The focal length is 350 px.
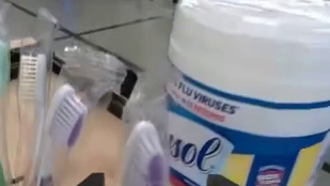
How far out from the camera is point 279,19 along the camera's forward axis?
0.174 meters

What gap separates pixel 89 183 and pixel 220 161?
0.113 meters

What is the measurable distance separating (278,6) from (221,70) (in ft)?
0.168

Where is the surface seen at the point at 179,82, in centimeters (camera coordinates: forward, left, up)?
(19.6, -0.8, 0.5)

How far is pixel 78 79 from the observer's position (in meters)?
0.141

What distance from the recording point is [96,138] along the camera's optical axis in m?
0.438

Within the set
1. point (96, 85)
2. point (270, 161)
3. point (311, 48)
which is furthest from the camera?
point (270, 161)

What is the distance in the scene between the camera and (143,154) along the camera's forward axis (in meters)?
0.110

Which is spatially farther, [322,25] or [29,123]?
[29,123]

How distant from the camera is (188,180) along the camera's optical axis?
0.688ft

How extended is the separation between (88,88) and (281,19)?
0.097 m

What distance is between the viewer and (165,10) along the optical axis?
4213 mm

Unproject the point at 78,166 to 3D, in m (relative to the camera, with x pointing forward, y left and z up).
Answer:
(0.387, 0.100, -0.084)

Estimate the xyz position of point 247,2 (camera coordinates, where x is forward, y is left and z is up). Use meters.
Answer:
(0.203, -0.044, 0.049)

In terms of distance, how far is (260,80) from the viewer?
0.168 metres

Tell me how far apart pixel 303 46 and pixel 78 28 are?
3.491 metres

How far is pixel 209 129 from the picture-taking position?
188 millimetres

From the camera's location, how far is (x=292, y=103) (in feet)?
0.565

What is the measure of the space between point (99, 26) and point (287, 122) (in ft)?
11.518

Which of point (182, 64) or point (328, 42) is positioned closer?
point (328, 42)

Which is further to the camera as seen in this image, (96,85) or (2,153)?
(2,153)

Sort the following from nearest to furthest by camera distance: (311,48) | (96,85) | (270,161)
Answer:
(96,85) < (311,48) < (270,161)

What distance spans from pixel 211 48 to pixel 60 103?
0.258 ft
